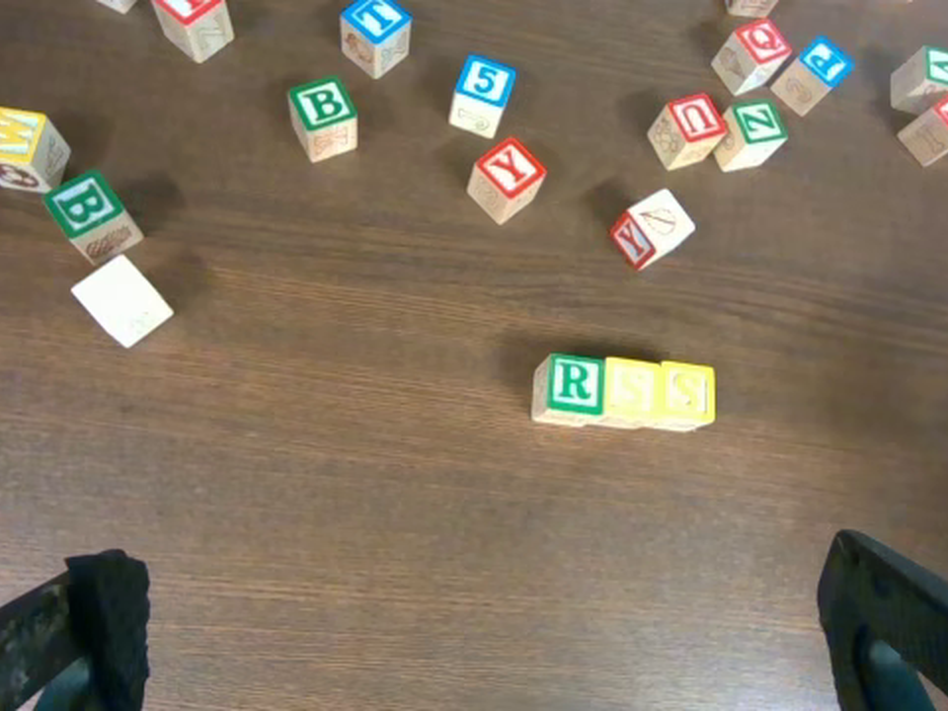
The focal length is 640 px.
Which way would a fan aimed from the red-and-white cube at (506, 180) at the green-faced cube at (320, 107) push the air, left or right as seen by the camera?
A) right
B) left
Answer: B
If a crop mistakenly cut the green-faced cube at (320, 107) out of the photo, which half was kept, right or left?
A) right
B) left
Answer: A
